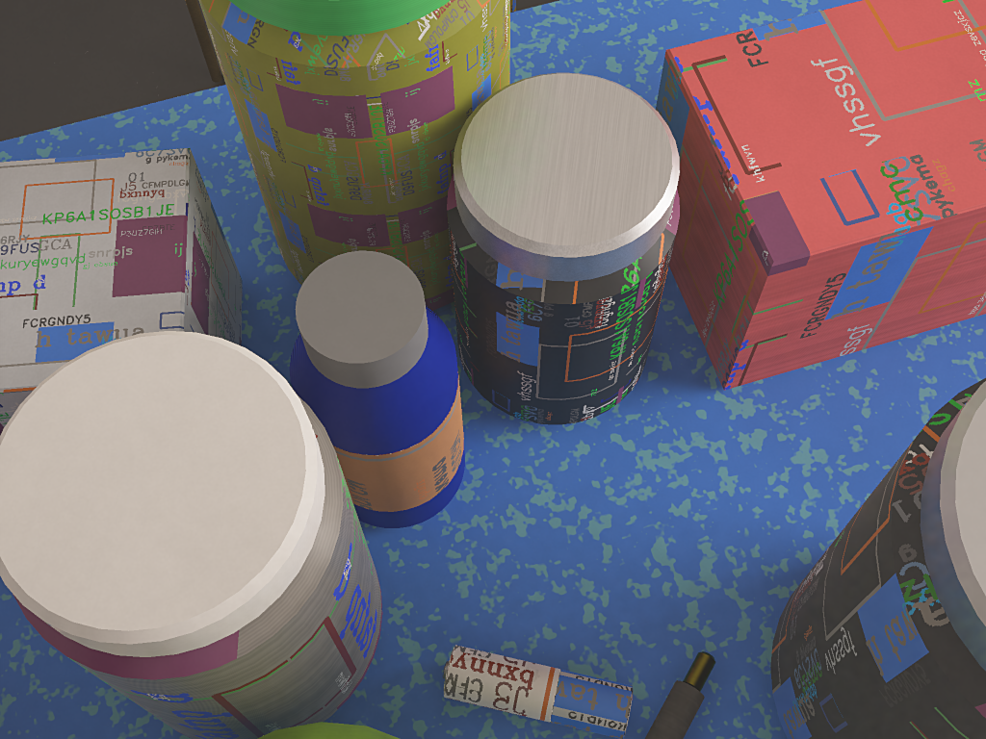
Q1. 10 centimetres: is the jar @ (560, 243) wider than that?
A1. no

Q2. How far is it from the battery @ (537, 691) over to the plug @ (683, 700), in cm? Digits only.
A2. 4.0

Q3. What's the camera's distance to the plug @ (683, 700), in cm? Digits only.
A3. 31.9

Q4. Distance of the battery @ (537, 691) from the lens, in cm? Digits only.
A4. 31.5

